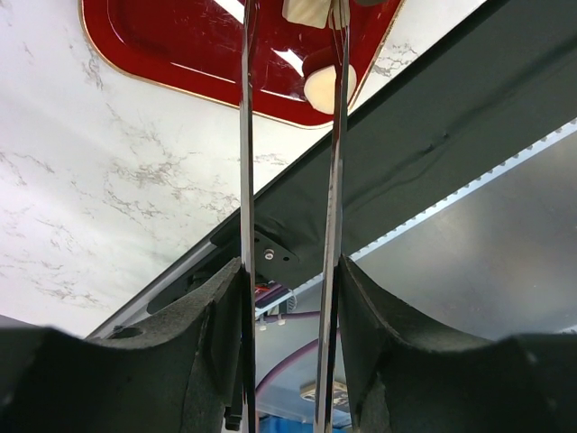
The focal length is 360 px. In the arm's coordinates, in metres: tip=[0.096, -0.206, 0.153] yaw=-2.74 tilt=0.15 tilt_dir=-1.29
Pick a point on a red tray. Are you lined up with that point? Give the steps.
Red tray: at (177, 44)
Going straight down, the gripper lands at: (287, 122)
Error right in the image ≈ -0.069 m
Error up in the image ≈ 0.048 m
Image right, in the arm's axes = (cos(yaw), sin(yaw)) = (cos(-2.74), sin(-2.74)) = (-0.920, -0.391)
Image up, in the arm's axes = (-sin(yaw), cos(yaw)) = (0.391, -0.920)
Move = error right × image right + error up × image up = -0.069 × (-0.920, -0.391) + 0.048 × (0.391, -0.920) = (0.082, -0.017) m
Goal = tip + move = (0.096, -0.206) + (0.082, -0.017) = (0.178, -0.223) m
Distance to move = √(0.082² + (-0.017)²) = 0.084 m
Lined up (within 0.02 m)? 0.084 ≥ 0.02, so no
